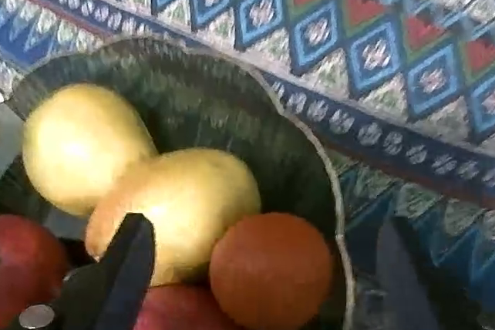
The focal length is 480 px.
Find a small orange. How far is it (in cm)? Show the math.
Position in the image: (269, 271)
Edges: (217, 242), (323, 300)
Span in pixels = √((323 − 217)² + (300 − 242)²) = 121 px
True span ≈ 4.5 cm
Depth = focal length × true span / span in pixels = 480 × 4.5 / 121 = 17.9 cm
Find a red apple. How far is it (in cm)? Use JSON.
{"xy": [8, 264], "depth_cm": 19.6}
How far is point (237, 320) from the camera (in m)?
0.17
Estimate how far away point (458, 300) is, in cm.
8.1
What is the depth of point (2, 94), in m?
0.32
